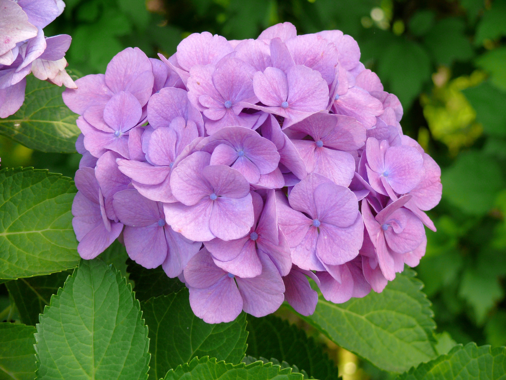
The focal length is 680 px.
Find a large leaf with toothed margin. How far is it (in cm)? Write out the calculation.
Location: (382, 325)
Edges: (301, 316), (434, 327)
Size in pixels = sqrt((434 - 301)^2 + (327 - 316)^2) = 133 px
Real size: about 7.7 cm
Depth = focal length * real size / size in pixels = 680 * 7.7 / 133 = 39.4 cm
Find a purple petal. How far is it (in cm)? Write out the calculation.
Location: (262, 290)
Edges: (255, 316), (269, 259)
Size in pixels = sqrt((269 - 255)^2 + (316 - 259)^2) = 59 px
Real size: about 2.6 cm
Depth = focal length * real size / size in pixels = 680 * 2.6 / 59 = 30.0 cm
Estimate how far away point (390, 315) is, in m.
0.394
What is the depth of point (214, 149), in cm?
29.5
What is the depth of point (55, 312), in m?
0.303
